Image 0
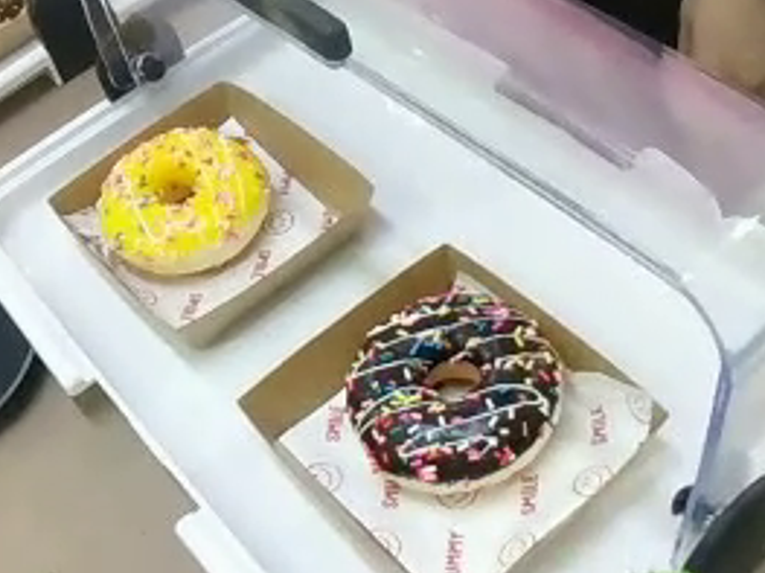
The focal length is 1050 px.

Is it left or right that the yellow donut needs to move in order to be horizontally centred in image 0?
right

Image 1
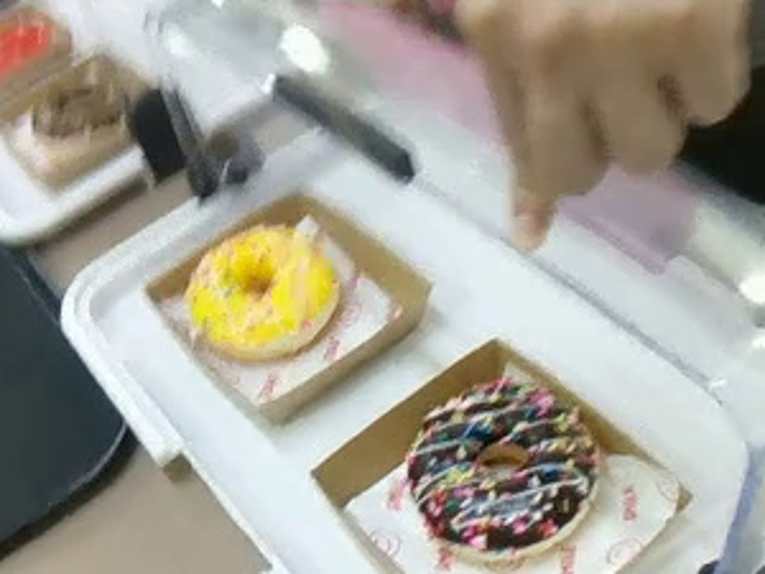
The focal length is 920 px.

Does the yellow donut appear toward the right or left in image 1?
left

